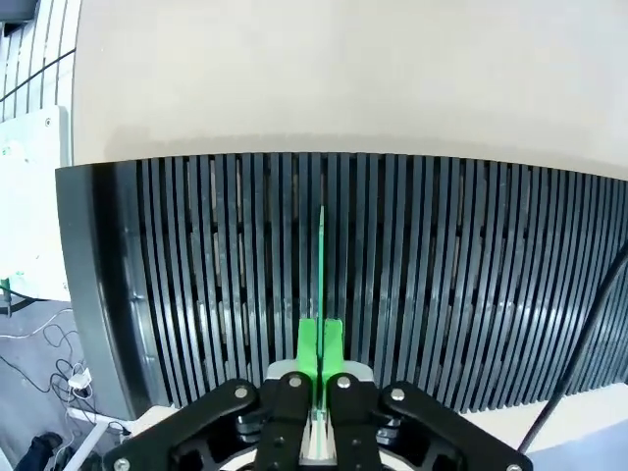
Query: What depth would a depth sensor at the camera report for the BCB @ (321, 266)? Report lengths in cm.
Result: 18.3 centimeters
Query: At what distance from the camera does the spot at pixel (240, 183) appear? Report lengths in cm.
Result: 19.2 centimeters
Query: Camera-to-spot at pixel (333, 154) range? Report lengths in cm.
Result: 18.4 centimeters
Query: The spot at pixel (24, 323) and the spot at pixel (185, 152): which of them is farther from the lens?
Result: the spot at pixel (24, 323)
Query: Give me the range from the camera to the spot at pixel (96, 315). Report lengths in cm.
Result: 18.6 centimeters
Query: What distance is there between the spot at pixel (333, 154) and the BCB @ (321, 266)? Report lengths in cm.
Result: 6.0 centimeters
